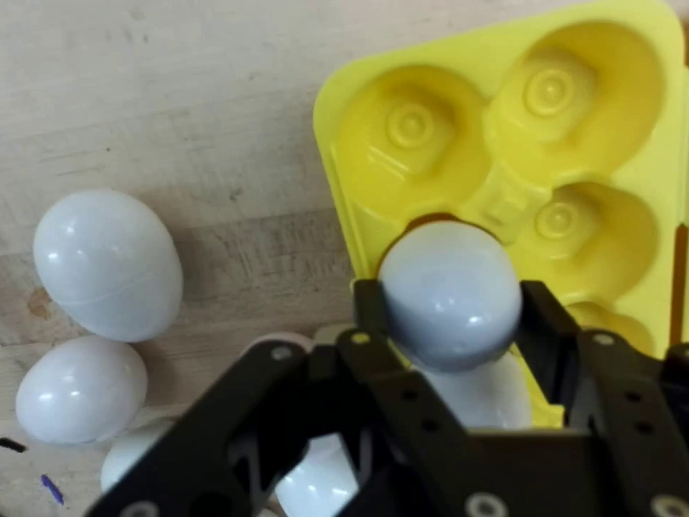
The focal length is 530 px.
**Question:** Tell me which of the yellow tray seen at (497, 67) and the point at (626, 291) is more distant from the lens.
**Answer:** The point at (626, 291) is deeper.

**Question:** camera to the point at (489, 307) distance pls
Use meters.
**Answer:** That's 0.145 meters.

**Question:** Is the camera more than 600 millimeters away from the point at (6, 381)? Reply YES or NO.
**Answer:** NO

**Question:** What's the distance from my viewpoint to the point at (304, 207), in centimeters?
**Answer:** 20.4 centimeters.

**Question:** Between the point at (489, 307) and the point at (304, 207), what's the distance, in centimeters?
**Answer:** Looks like 8.8 centimeters.

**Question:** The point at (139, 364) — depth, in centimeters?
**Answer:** Somewhere near 23.3 centimeters.

